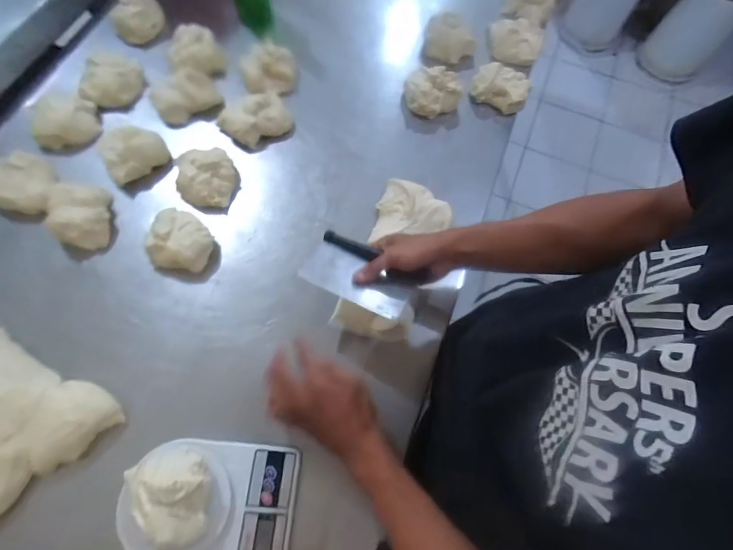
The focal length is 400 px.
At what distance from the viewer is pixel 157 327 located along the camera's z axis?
2.001 feet

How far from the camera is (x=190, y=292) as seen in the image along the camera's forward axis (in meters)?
0.631

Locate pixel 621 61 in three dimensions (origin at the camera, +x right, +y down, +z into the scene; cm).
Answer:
(132.9, -111.2, 207.1)

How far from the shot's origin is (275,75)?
0.777m

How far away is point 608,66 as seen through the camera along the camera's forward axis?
2.084 meters

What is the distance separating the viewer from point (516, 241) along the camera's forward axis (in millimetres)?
492

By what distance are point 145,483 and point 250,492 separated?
4.94 inches

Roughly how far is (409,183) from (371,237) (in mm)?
114

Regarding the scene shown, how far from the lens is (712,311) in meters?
0.227

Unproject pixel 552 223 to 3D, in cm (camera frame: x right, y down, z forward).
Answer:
(22.2, -6.2, 47.6)

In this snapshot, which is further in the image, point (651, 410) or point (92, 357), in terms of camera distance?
point (92, 357)

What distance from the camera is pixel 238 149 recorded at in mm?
753

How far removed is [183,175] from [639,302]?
659 mm

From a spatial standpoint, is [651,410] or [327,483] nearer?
[651,410]

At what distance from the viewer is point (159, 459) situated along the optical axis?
486 millimetres

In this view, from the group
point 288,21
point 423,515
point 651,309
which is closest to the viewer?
point 651,309

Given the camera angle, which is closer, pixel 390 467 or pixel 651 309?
pixel 651 309

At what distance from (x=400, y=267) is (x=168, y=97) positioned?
0.562 m

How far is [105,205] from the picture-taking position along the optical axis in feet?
2.135

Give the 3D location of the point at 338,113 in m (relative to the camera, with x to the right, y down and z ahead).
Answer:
(-0.056, -0.320, 0.787)

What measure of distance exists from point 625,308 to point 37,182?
84.8cm

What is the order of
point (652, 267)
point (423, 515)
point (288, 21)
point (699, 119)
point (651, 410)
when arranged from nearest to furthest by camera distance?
point (651, 410) < point (652, 267) < point (699, 119) < point (423, 515) < point (288, 21)

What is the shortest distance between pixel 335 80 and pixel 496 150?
0.356 metres
